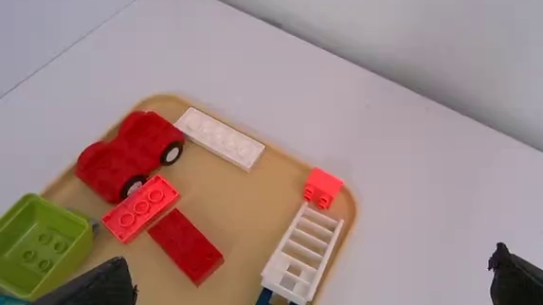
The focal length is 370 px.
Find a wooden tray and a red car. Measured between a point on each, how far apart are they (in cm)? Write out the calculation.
Wooden tray: pixel (350, 206), depth ≈ 37.8 cm
Red car: pixel (131, 153), depth ≈ 35.4 cm
Gap across the image ≈ 22.0 cm
Depth gap = 37.8 − 35.4 = 2.4 cm
Total distance = √(gap across the image² + depth gap²) = √(22.0² + 2.4²) = 22.1 cm
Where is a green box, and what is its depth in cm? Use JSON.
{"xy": [41, 244], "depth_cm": 30.7}
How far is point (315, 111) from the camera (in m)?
0.446
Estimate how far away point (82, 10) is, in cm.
44.5
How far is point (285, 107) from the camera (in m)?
0.443
